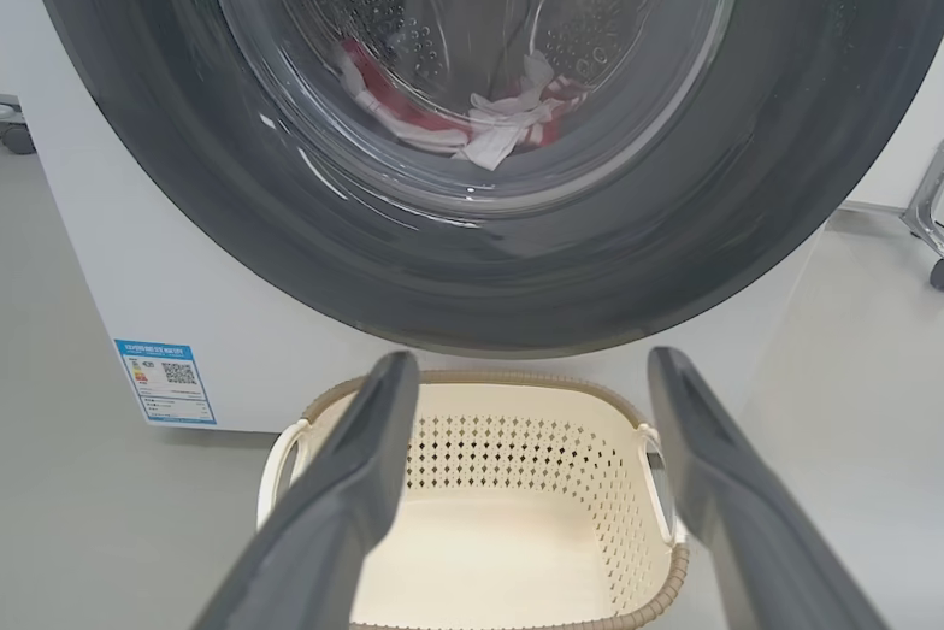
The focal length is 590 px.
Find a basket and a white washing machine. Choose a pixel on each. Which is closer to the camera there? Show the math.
Basket: pixel (525, 565), depth ≈ 48.8 cm
White washing machine: pixel (466, 92), depth ≈ 42.2 cm
Depths: 42.2 < 48.8
Answer: white washing machine
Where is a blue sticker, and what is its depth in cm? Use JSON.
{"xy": [161, 363], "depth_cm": 47.6}
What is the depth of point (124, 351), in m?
0.464
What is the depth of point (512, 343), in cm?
37.2
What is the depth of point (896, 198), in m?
1.018
